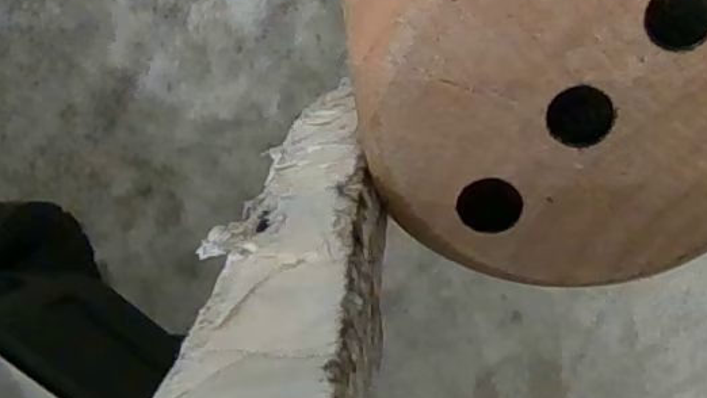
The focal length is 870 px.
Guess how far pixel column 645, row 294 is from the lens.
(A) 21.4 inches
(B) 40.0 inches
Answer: (A)
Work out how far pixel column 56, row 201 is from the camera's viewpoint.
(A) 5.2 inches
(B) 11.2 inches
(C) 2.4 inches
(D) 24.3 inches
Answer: (D)
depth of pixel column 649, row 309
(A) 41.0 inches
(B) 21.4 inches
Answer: (B)
